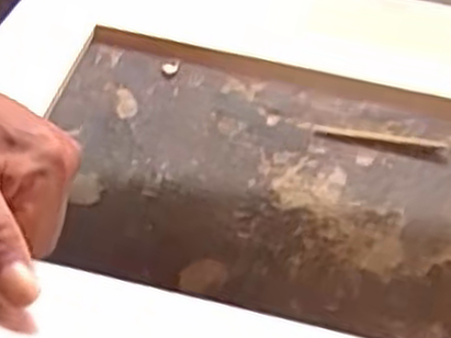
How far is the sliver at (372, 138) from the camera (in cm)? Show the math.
Edge pixels: (310, 128), (448, 146)
Real size: about 11.5 cm
Apparent size = sqrt((448 - 310)^2 + (146 - 128)^2) = 139 px
Focal length: about 850 px
Depth = focal length * real size / apparent size = 850 * 11.5 / 139 = 70.3 cm
